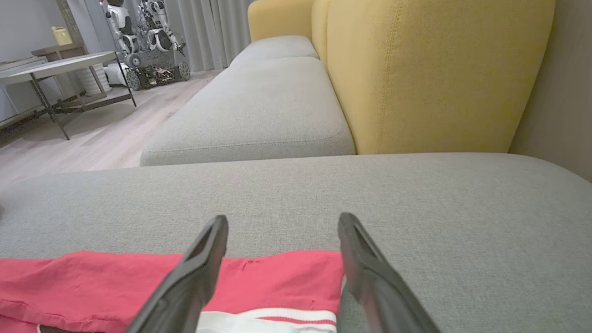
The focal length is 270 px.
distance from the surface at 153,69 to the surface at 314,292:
140.0 inches.
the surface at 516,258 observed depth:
10.4 inches.
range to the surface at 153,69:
123.2 inches.
